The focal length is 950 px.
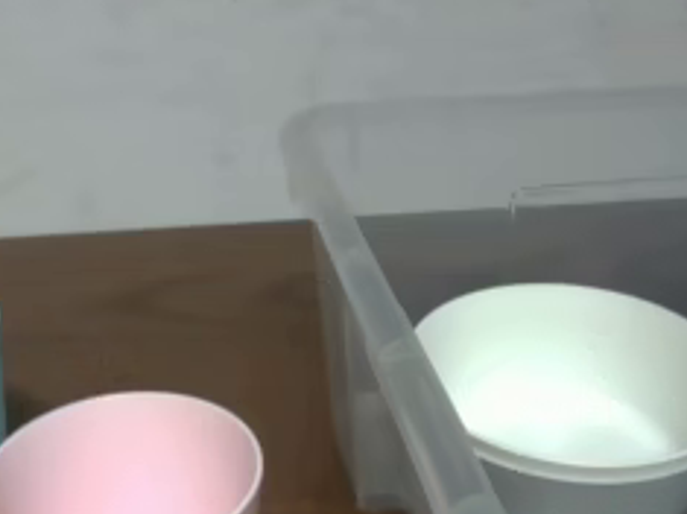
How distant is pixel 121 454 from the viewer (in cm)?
28.8

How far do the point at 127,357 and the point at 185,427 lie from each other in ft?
0.613

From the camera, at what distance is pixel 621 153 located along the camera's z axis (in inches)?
15.39

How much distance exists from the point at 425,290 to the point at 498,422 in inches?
2.45

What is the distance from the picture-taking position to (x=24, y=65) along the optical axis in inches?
21.51

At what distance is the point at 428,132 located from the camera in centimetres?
37.6

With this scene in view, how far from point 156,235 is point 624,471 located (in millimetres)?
373

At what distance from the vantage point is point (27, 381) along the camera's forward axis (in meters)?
0.443

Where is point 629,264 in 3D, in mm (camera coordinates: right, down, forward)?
(122, 4, 409)

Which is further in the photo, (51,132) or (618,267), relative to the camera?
(51,132)

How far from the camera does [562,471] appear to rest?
0.967ft

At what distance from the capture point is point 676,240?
0.407 meters

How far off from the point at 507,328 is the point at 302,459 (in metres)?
0.101

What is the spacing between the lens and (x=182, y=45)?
55.1 cm

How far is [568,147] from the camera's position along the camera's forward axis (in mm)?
387

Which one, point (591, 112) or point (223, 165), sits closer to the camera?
point (591, 112)

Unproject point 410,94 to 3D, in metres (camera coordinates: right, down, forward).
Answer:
(0.039, -0.094, 0.575)

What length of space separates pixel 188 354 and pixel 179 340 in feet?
0.057

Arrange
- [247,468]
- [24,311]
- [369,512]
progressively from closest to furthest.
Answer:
1. [247,468]
2. [369,512]
3. [24,311]

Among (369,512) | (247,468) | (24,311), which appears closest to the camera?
(247,468)

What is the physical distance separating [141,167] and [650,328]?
32.8 cm

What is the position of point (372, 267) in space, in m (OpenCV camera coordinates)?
(0.007, 0.003, 0.240)

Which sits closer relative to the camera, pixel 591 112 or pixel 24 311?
pixel 591 112
